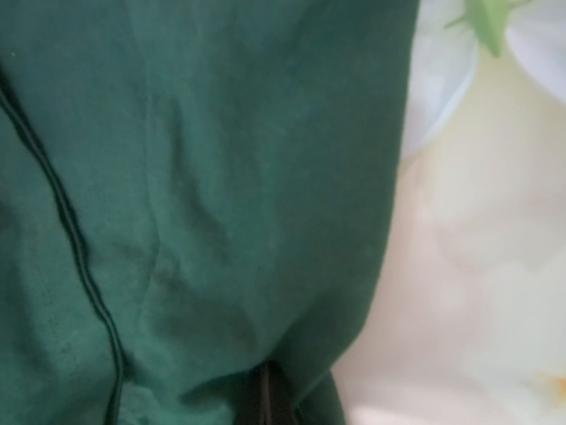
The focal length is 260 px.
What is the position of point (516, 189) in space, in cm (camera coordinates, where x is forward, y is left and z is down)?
(8.5, -7.1, -0.6)

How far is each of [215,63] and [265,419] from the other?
9.9 centimetres

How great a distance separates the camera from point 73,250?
0.10 meters

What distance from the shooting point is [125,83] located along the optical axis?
0.314 feet

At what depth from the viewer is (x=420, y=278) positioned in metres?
0.09

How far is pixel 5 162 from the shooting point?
0.10 metres

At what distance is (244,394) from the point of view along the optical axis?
2.89 inches

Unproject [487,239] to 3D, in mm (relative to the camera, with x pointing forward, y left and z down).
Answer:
(87, -64, 8)

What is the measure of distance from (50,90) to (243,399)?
0.438 ft

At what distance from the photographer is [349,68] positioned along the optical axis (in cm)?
8.3

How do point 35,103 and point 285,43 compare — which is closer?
point 285,43

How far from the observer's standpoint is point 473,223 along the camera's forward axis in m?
0.09

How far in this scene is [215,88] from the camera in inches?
3.36

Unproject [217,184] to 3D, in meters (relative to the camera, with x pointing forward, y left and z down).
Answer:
(0.087, 0.023, -0.009)

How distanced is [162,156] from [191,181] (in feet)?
0.05

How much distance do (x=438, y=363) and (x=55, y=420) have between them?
0.15m

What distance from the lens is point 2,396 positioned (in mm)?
91

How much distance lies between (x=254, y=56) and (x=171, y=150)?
0.04 m
